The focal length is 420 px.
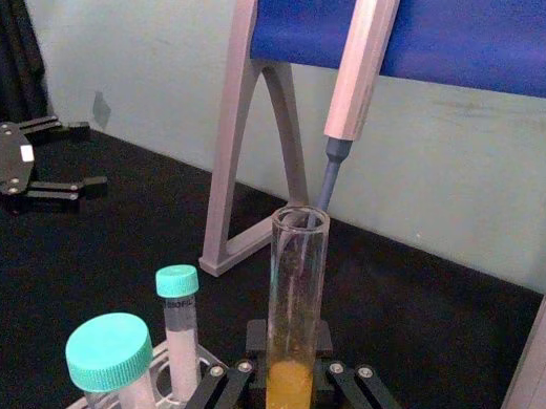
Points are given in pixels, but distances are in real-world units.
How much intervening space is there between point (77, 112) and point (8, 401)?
2.240ft

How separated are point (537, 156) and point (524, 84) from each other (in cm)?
15.2

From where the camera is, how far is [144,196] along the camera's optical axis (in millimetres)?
564

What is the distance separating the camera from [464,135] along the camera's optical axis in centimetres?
38.4

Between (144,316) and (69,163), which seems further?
(69,163)

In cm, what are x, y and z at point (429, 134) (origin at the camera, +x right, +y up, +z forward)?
(15.3, 6.8, 40.4)

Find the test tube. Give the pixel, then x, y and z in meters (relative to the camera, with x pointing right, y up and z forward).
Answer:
(296, 296), at (0.007, -0.027, 0.123)

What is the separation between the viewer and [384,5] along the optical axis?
0.25 m

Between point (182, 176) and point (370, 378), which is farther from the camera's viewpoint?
point (182, 176)

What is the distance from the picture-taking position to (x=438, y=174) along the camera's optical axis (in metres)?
0.41

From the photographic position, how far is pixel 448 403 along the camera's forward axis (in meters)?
0.29

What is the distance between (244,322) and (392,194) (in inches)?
8.53

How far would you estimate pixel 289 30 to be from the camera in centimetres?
32.4

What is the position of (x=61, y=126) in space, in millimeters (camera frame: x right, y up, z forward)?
(-195, 72, 375)

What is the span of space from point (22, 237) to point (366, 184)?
400 mm

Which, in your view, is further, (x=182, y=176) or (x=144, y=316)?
(x=182, y=176)

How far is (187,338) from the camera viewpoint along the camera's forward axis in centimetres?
21.4

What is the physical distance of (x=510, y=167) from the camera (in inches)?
14.58
